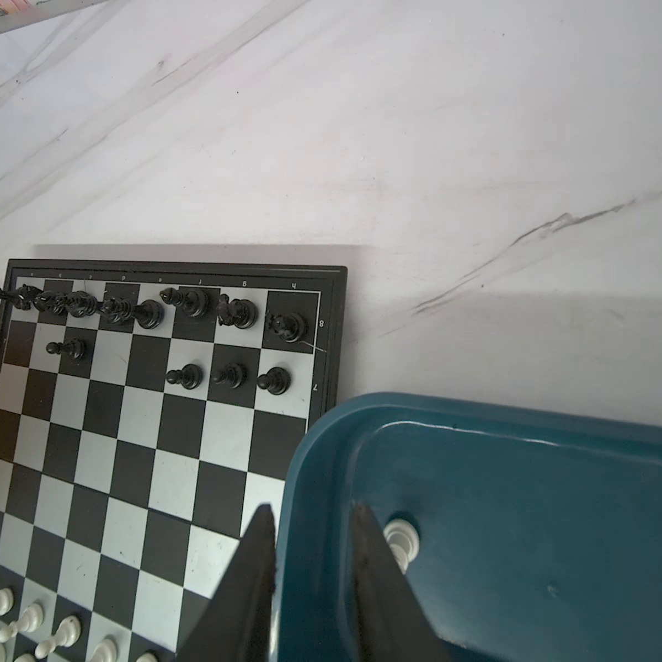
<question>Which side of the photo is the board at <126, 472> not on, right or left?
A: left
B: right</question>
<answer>B: right</answer>
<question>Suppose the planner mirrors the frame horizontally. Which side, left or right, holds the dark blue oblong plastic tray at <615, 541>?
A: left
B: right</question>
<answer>A: left</answer>
